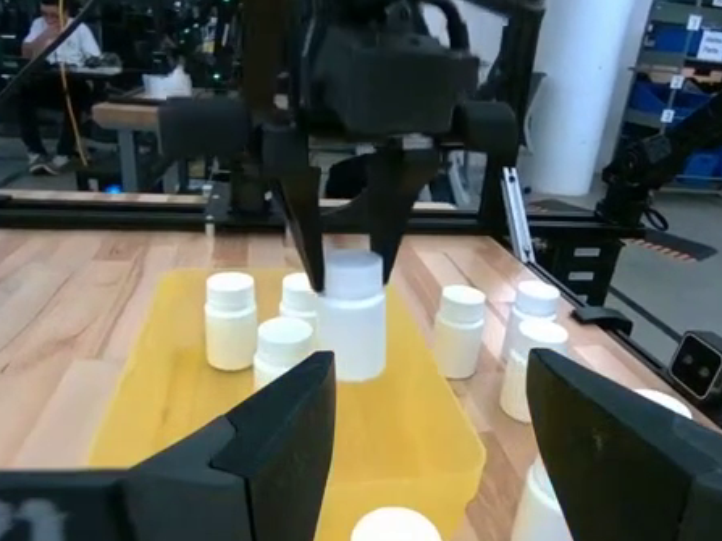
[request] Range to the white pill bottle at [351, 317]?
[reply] About 290 millimetres
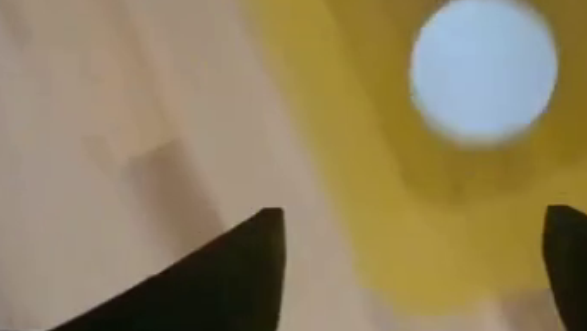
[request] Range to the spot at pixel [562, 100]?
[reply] About 190 millimetres
